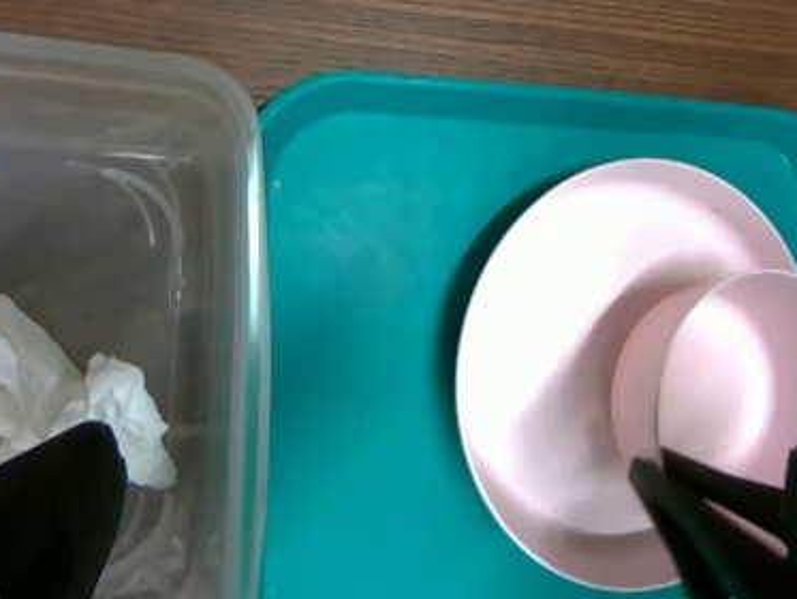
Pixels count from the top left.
Relative to where the hand is now, is the small bowl located at 742,375 left or right?
Right.
So is the pale pink plate located at 642,232 left of the fingers, or right of them?
Right.
By how much, and which way, is the teal tray located at 409,159 off to the side of the gripper (millimetres)?
Left 20 millimetres.
